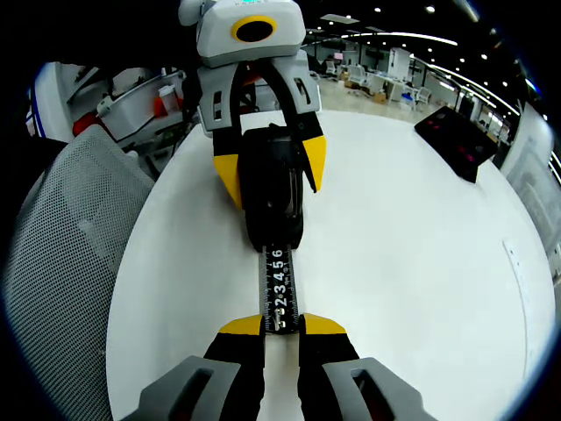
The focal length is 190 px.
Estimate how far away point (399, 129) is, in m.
0.349
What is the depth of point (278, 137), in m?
0.125
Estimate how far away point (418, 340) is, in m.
0.101
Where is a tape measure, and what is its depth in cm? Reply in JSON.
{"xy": [279, 306], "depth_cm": 11.8}
